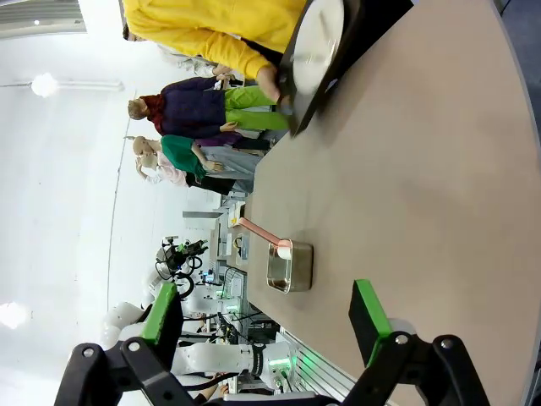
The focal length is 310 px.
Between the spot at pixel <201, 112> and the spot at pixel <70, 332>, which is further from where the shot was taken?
spot at pixel <70, 332>
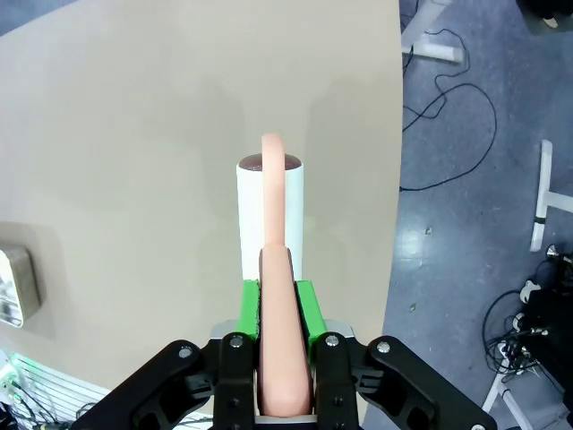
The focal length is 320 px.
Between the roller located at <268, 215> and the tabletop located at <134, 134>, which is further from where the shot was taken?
tabletop
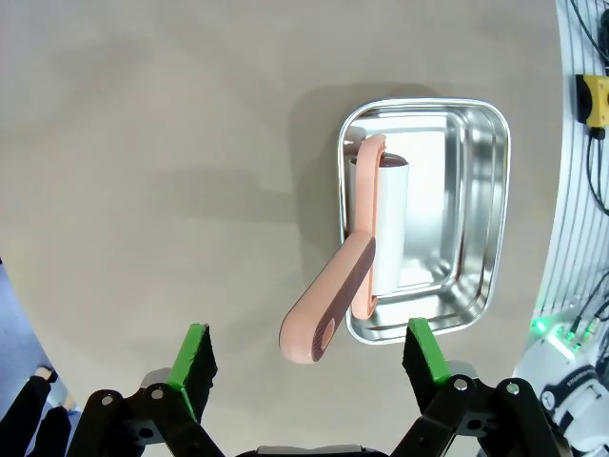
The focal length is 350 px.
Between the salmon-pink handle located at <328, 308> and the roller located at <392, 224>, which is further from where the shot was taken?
roller
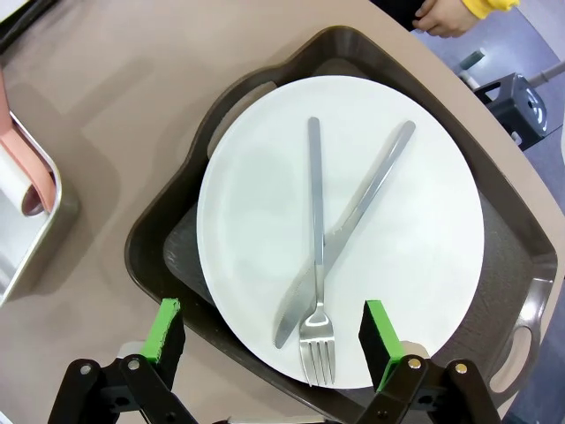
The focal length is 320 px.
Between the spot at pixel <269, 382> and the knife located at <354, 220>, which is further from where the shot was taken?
knife located at <354, 220>
